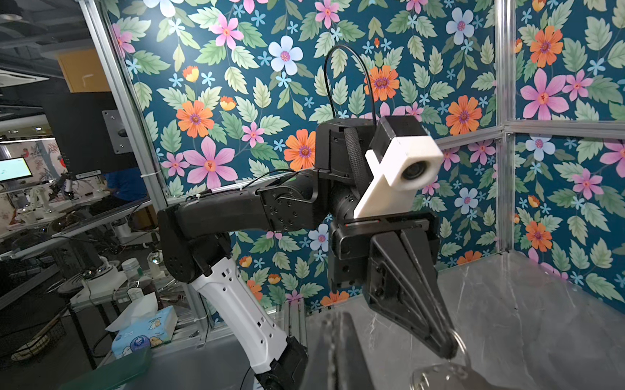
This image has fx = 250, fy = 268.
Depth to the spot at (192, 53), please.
~63.1cm
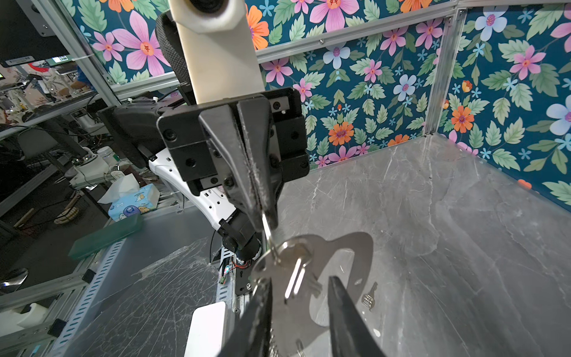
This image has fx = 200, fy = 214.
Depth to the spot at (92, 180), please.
~96.1cm
